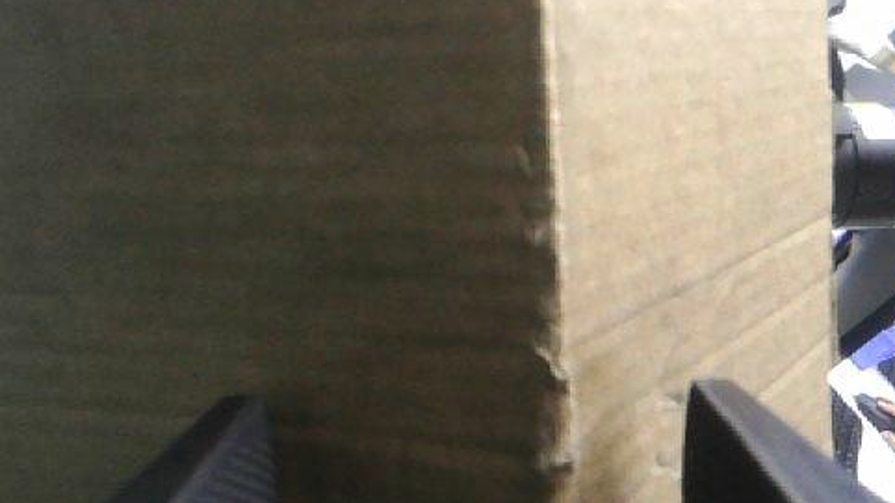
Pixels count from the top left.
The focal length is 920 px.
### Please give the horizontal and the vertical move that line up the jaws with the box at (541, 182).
6 mm to the right and 40 mm up in the tool frame.

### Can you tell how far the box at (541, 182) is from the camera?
Roughly 99 mm from the viewpoint.

